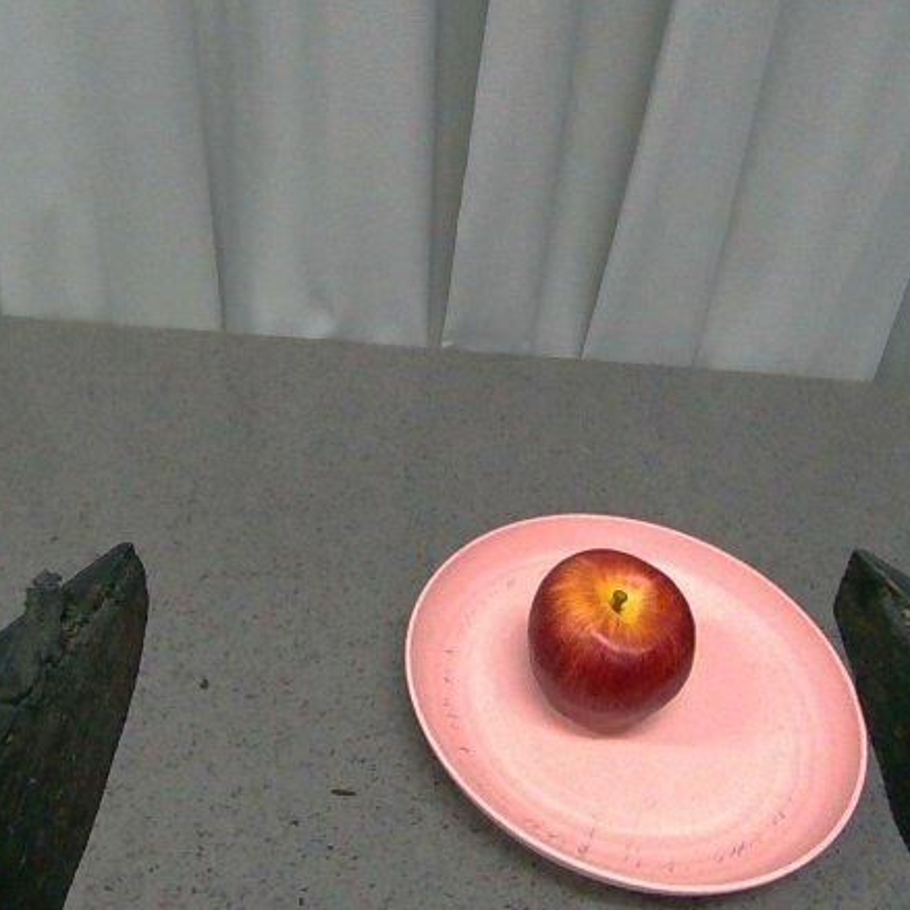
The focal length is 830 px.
In the camera image, with column numbers increasing rightward, does the apple at x=609, y=618 have a larger or smaller column number than the gripper?
larger

Which way should the gripper drift, left or right, to bump into the apple at x=609, y=618?
right

